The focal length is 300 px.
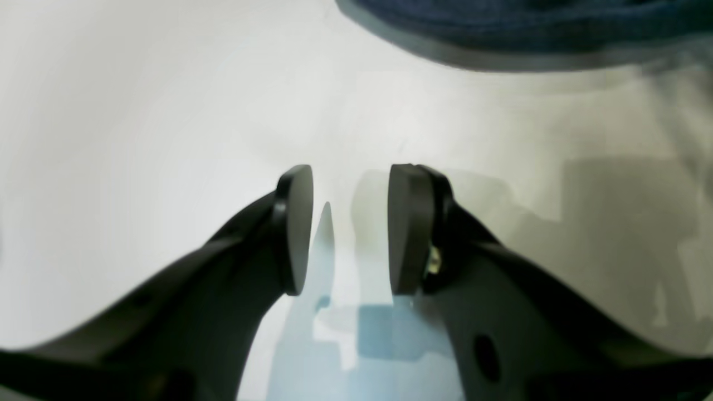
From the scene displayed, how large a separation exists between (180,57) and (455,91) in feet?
0.497

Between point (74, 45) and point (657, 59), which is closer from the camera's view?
point (657, 59)

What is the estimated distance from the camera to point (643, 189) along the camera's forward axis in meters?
0.124

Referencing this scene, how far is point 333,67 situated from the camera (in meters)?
0.153

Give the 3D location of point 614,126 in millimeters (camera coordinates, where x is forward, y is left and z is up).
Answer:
(128, -108, 33)

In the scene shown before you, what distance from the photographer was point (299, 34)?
15.8 centimetres

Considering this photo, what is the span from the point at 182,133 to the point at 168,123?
0.45 inches

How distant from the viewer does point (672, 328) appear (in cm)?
11.6

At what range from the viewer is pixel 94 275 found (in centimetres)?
16.2

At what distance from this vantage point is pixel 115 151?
170 mm

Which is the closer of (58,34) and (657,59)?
(657,59)

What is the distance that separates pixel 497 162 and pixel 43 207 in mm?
252

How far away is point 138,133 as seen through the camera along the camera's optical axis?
16.8 cm

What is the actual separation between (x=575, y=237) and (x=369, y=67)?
12.1 centimetres

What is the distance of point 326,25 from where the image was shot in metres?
0.156

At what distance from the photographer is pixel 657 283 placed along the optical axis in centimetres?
11.9

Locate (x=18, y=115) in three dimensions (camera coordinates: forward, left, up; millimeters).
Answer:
(183, 214, 55)

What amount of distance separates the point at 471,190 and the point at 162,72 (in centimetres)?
17.9

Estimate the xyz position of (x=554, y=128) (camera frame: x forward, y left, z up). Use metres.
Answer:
(0.132, -0.084, 0.033)
